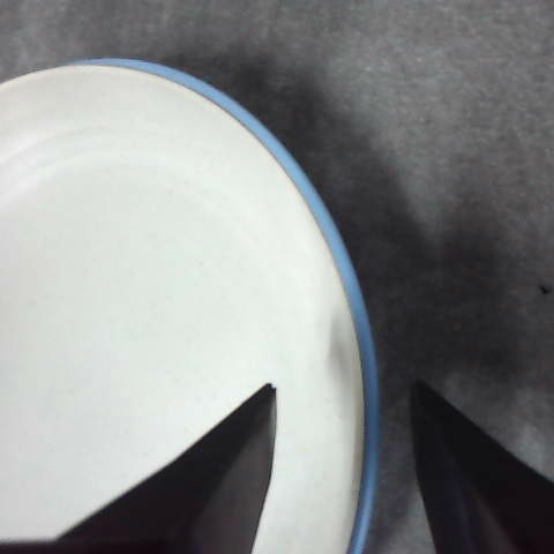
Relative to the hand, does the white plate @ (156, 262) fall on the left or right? left
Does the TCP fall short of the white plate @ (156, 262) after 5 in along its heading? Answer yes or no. no
